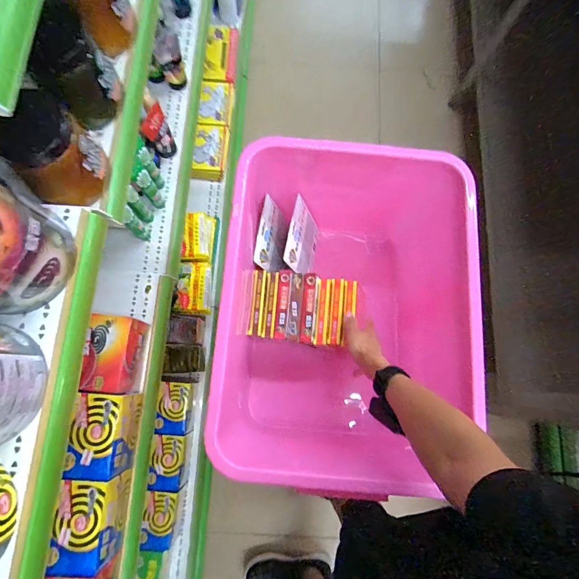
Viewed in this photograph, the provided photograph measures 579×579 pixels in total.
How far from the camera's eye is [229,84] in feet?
4.44

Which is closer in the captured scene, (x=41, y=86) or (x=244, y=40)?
(x=41, y=86)

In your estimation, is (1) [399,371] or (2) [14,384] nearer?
(2) [14,384]

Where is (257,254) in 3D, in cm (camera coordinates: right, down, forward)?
(-6.5, -6.9, 73.3)

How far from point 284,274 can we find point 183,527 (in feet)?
2.63

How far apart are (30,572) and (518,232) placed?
1.36 metres

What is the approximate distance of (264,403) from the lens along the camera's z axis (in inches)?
31.93

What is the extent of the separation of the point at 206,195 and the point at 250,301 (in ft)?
2.23

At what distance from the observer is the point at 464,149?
1633 millimetres

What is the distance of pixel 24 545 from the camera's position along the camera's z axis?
1.236ft

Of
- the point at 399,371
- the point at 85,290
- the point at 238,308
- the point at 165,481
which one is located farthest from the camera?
the point at 165,481

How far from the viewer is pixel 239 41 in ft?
4.84

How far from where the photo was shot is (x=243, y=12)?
59.34 inches

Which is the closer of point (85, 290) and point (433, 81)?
point (85, 290)

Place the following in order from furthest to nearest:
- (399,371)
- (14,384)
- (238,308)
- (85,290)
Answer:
(238,308) → (399,371) → (85,290) → (14,384)

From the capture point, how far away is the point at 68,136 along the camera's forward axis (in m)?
0.43

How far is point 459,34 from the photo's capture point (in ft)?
6.19

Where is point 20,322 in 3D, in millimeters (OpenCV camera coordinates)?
(-319, 39, 436)

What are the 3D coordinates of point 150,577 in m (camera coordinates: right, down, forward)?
(-0.341, 0.704, 0.899)

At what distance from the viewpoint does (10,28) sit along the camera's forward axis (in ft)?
1.04

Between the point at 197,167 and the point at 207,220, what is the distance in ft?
0.78

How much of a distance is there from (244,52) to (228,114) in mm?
361

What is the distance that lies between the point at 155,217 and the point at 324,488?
0.67 m
